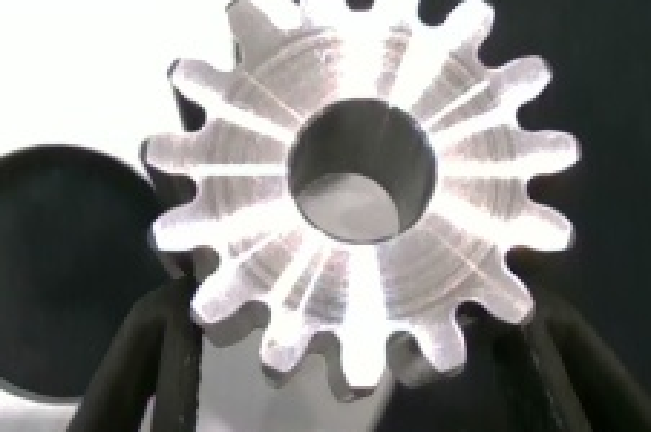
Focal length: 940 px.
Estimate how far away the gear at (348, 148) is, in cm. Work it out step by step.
Physical size ≈ 4.2 cm
Edge pixels: (296, 26), (445, 376)
Apparent size = √((445 − 296)² + (376 − 26)²) = 380 px
Distance = focal length × physical size ÷ apparent size = 940 × 4.2 ÷ 380 = 10.4 cm
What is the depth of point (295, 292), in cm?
10.1
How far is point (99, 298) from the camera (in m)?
0.19
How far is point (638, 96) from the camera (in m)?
0.18
